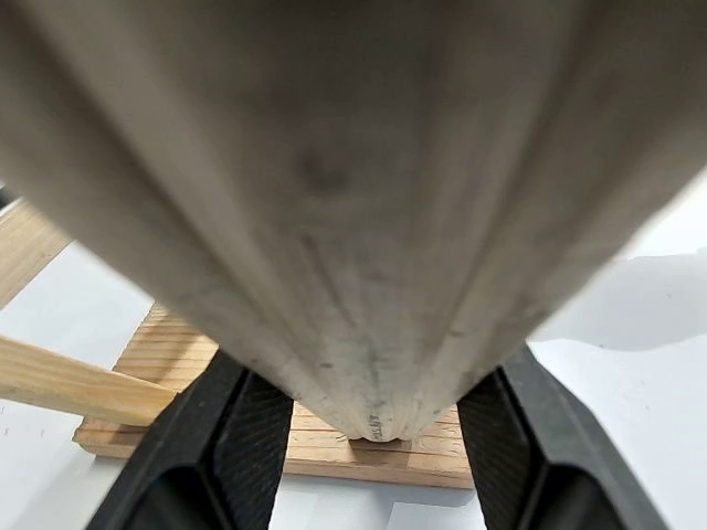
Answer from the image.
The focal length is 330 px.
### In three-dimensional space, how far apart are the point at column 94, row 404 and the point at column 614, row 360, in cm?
Around 26.2 cm, point to point.

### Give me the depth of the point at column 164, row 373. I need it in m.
0.197 m.

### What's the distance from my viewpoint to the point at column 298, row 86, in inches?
Maybe 1.1 in.

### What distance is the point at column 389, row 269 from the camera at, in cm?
Around 4.3 cm.

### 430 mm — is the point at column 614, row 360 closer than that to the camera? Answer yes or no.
yes

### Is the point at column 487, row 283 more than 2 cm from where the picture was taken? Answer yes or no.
yes

